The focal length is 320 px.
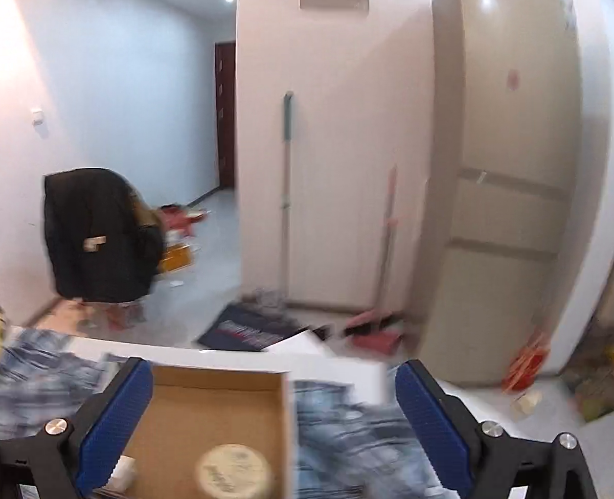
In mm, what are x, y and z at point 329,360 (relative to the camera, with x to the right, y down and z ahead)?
(37, 170, 462)

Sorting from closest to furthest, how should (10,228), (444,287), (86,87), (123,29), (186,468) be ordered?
(186,468) → (444,287) → (10,228) → (86,87) → (123,29)

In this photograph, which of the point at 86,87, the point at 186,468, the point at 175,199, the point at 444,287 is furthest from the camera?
the point at 175,199

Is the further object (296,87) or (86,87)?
(86,87)

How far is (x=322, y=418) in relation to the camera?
34.1cm

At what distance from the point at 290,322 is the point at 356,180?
0.813 meters

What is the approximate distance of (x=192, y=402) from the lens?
0.350m

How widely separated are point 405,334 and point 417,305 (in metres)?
0.248

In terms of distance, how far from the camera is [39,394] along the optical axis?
0.291 metres

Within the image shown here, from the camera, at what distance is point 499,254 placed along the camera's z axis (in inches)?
39.94

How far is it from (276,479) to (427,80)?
5.054 feet

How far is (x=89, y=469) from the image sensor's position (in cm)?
4.9

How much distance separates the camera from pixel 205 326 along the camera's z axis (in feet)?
5.369

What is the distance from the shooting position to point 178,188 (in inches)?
128.01

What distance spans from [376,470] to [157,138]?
318.1 centimetres

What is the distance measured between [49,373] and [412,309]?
1499mm

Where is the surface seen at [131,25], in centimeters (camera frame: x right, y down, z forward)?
(-143.5, -201.8, 189.8)

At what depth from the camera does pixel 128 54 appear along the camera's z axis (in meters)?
1.992

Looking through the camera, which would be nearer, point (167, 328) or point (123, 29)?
point (167, 328)

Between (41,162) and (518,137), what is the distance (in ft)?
7.929

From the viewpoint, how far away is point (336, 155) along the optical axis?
1.445 m

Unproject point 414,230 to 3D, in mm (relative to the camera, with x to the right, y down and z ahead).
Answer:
(547, -99, 1526)
